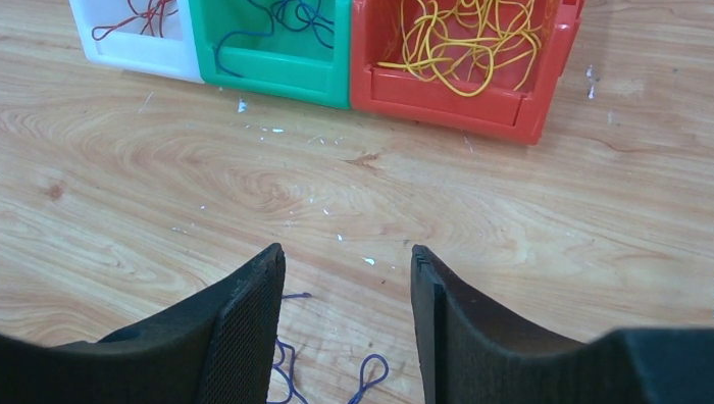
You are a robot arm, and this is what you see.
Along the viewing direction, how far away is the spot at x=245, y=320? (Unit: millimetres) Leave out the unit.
98

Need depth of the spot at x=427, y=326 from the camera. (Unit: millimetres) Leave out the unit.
105

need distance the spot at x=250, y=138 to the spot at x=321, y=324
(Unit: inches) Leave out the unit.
6.0

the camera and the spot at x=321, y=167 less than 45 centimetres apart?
yes

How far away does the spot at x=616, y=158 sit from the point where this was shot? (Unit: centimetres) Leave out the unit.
26.3

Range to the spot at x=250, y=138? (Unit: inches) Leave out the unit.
13.2

